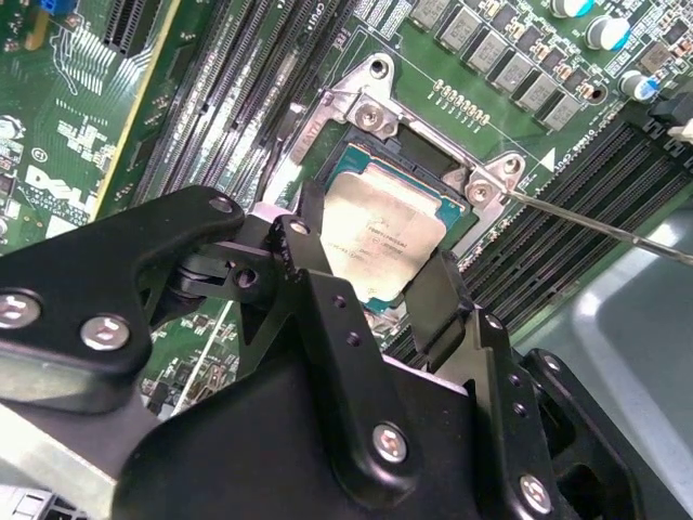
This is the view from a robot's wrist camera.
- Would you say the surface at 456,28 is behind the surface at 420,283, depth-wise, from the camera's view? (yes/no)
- no
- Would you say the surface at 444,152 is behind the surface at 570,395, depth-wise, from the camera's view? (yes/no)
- yes
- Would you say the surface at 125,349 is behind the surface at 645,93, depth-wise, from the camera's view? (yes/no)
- no
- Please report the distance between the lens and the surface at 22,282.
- approximately 2.4 inches
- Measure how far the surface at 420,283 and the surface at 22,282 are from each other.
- approximately 4.5 inches
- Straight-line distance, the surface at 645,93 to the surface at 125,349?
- approximately 6.0 inches
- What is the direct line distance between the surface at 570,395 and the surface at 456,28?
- approximately 4.0 inches
